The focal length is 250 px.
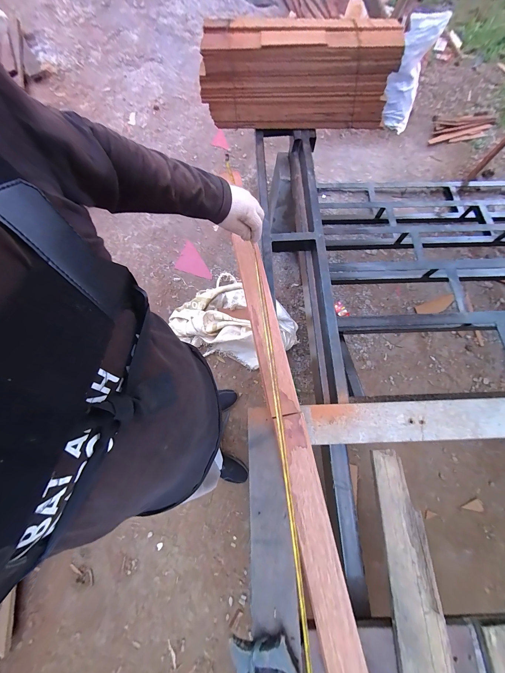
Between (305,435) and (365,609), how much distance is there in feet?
1.323

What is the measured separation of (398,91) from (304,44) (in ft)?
5.402

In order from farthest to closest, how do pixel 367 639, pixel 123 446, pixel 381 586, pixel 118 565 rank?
1. pixel 118 565
2. pixel 381 586
3. pixel 367 639
4. pixel 123 446

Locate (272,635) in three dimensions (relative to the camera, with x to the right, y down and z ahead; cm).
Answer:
(3.8, 56.1, 46.3)

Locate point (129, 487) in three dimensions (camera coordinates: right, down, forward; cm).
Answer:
(-12.6, 15.4, 25.3)

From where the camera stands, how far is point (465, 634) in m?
0.474

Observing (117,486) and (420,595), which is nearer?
(117,486)

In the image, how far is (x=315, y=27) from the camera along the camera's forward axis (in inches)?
30.19

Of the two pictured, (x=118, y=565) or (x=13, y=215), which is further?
(x=118, y=565)

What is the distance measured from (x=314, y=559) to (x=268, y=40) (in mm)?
1342

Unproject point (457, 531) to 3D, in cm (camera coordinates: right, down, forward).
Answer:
(98.8, 94.1, 119.1)

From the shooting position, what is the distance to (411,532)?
19.69 inches

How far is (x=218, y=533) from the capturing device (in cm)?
111.9

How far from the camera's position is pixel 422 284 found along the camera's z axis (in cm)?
152.0

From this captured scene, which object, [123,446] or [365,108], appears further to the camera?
[365,108]

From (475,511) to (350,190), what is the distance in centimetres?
202.6

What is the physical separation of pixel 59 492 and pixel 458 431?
75.7 centimetres

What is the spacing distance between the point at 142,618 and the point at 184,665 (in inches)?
9.18

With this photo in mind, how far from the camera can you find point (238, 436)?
4.067 feet

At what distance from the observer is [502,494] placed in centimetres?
124.3

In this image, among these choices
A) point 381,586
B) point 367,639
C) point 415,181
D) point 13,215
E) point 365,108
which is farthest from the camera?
point 415,181

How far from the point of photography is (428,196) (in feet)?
6.064

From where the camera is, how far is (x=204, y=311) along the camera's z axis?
1.311 meters
